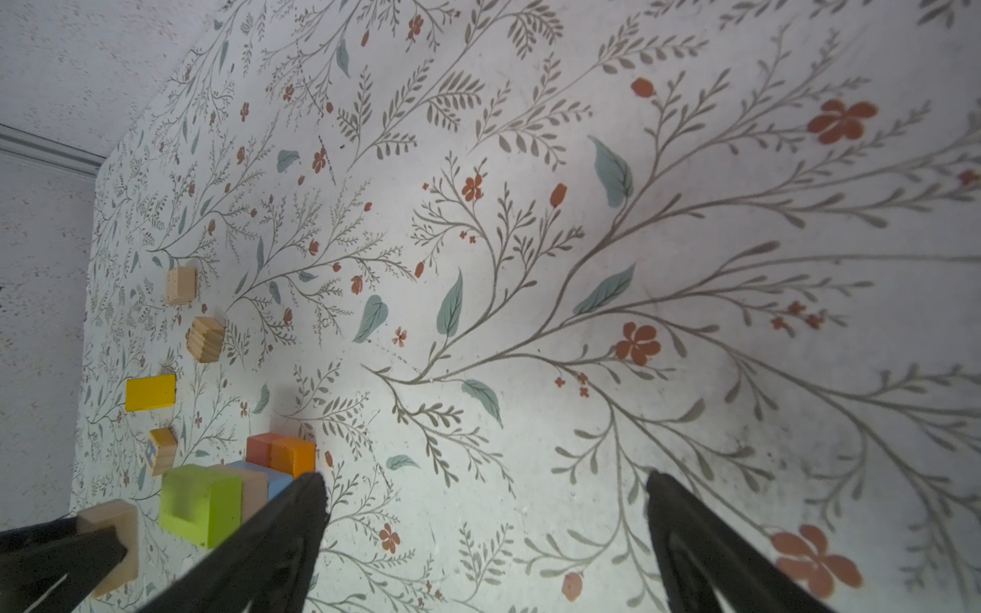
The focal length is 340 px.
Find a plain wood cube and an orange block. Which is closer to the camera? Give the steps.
Plain wood cube: pixel (182, 277), depth ≈ 33.6 cm
Orange block: pixel (294, 452), depth ≈ 21.5 cm
Depths: 21.5 < 33.6
Answer: orange block
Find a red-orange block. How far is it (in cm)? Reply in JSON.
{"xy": [257, 443], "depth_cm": 23.5}
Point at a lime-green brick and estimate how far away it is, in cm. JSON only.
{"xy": [199, 494], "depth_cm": 17.8}
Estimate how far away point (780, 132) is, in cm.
11.5
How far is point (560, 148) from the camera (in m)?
0.155
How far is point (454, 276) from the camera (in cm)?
18.0
